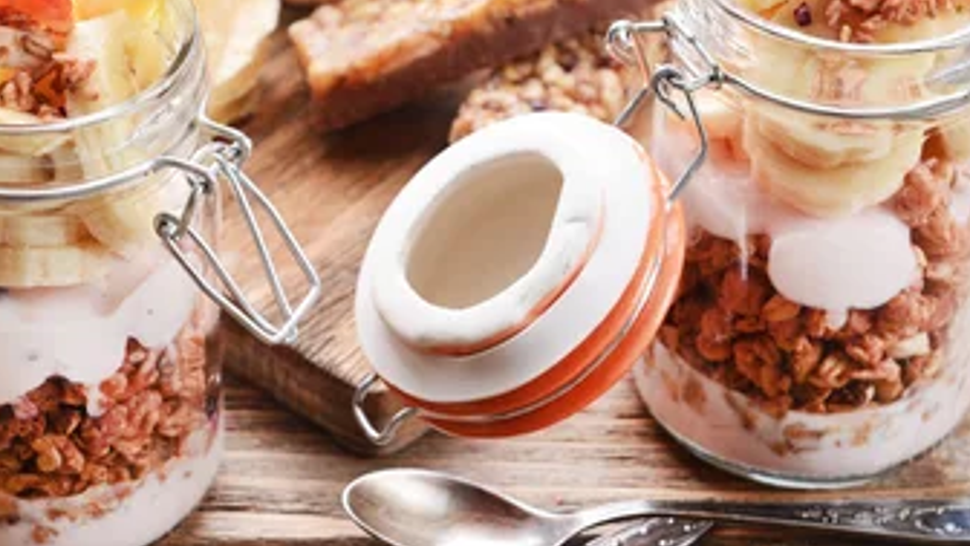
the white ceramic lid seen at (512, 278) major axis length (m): 0.064
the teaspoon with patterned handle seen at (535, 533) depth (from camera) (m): 0.623
